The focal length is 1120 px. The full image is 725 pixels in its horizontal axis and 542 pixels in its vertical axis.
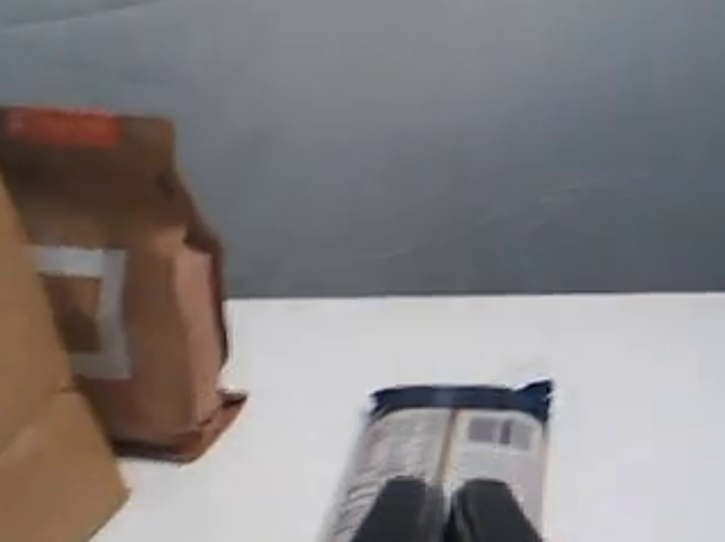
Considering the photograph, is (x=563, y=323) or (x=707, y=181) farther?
(x=707, y=181)

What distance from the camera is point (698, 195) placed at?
0.937 m

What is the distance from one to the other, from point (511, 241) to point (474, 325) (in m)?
0.304

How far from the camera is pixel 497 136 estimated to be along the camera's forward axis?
933mm

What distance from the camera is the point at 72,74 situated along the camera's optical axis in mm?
950

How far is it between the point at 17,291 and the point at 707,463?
1.068 feet

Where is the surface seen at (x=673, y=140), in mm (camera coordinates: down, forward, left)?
(-107, 919, -256)

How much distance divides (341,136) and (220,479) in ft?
1.451

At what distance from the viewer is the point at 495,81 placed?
91.4cm

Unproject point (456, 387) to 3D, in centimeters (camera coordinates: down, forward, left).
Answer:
(6.1, 58.4, -4.9)

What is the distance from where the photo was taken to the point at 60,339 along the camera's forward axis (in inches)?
22.69

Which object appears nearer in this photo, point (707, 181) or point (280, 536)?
point (280, 536)

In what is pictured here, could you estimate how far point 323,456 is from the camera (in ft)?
1.883

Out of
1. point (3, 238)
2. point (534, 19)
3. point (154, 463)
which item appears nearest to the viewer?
point (3, 238)

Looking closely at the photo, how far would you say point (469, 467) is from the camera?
516 millimetres

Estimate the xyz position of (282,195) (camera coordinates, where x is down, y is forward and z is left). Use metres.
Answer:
(-0.065, 0.976, 0.068)

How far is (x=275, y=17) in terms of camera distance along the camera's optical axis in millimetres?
913

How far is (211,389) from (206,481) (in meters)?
0.053

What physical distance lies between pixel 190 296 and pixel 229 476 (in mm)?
93

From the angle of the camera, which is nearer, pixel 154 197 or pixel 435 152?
pixel 154 197

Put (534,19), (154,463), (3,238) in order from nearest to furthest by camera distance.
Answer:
(3,238) < (154,463) < (534,19)

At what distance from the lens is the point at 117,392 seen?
0.578 m

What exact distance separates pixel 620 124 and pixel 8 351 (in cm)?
58.3
